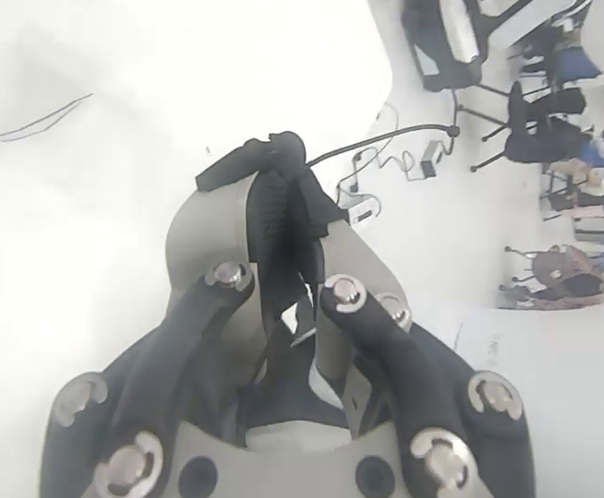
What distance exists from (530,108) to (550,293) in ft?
5.780

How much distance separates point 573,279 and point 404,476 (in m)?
4.431

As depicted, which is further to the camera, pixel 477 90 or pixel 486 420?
pixel 477 90

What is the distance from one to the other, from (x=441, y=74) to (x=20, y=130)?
2631 millimetres

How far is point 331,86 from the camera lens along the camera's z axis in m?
0.647

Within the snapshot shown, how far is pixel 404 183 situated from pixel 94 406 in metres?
2.514

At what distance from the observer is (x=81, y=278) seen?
0.367m

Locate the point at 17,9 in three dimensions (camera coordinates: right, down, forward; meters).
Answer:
(-0.232, -0.197, 0.304)

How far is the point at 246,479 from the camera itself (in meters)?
0.067

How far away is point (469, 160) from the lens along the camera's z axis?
3.393 meters

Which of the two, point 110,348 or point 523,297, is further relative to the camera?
point 523,297

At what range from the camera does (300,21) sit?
1.889 feet

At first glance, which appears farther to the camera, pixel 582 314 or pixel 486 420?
pixel 582 314

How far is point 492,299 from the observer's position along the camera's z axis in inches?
154.38

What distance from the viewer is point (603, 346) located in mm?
417

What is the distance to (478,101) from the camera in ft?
10.881

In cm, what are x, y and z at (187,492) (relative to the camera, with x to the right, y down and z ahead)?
(-1.7, 3.5, 6.8)

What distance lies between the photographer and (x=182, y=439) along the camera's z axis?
7.2 cm

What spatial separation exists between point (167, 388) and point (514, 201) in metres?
5.178

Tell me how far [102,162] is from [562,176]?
616.0 cm

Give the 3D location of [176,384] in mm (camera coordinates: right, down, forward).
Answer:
(-21, 22, 74)

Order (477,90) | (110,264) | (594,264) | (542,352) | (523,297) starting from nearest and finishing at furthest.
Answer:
(110,264), (542,352), (477,90), (594,264), (523,297)

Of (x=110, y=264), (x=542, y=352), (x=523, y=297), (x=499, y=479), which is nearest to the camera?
(x=499, y=479)
